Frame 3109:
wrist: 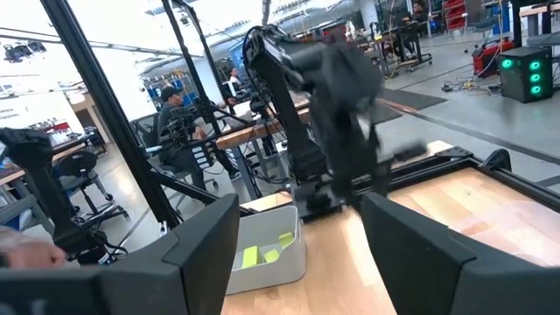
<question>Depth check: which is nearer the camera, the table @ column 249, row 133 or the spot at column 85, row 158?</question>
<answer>table @ column 249, row 133</answer>
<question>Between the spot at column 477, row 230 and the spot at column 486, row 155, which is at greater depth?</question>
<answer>spot at column 486, row 155</answer>
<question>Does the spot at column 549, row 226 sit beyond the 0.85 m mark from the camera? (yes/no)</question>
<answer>No.</answer>
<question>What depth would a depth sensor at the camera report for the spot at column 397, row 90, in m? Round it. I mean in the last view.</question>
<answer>5.0</answer>
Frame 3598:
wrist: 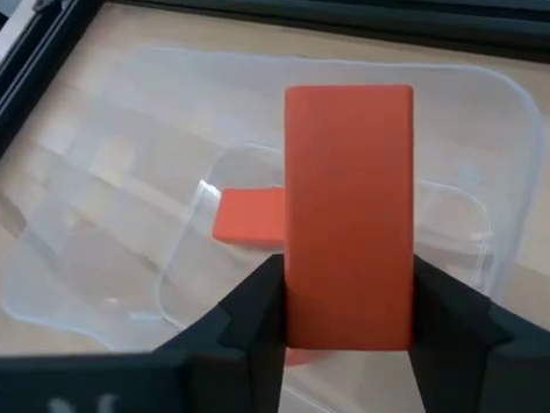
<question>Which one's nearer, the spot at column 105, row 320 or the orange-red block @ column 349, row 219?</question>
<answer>orange-red block @ column 349, row 219</answer>
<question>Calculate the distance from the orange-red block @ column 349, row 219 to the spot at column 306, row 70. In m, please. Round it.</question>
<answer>0.2</answer>
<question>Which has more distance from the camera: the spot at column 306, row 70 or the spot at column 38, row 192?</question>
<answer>spot at column 38, row 192</answer>
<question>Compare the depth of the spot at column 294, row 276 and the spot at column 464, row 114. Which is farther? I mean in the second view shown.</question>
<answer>spot at column 464, row 114</answer>
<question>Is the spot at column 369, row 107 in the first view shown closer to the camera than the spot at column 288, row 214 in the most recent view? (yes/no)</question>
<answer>No.</answer>
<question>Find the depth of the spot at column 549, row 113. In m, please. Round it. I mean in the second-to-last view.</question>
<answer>2.6</answer>
